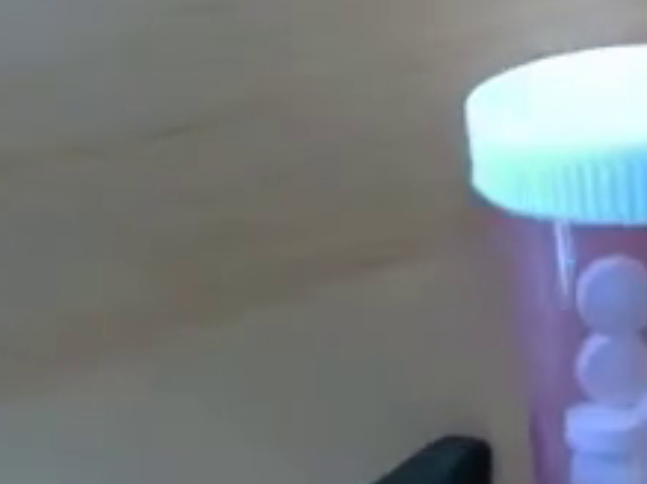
Please report the distance between the lens and the surface at (x=406, y=411). [cm] Roughly is fine. Spell it out. Eleven centimetres.
Distance of the surface at (x=149, y=10) from the lens in cm? Roughly is fine. Spell it out. Ten centimetres.
What is the depth value of the surface at (x=326, y=308) in cm? Roughly is fine. Spell it out. Eleven centimetres.
how far away is the surface at (x=4, y=388) from the camera in this shot
[cm] Roughly is fine. Spell it out. Eleven centimetres.
What's the distance between the surface at (x=4, y=388) and the surface at (x=406, y=411) in cm? Roughly is fine. Spell it out. Four centimetres.
Measure the surface at (x=13, y=63) to the surface at (x=432, y=146), straight line. [cm] Roughly is fine. Spell it out. Four centimetres.
From where this photo was taken, how far away is the surface at (x=432, y=146) in cm? Roughly is fine. Spell it out. Ten centimetres.
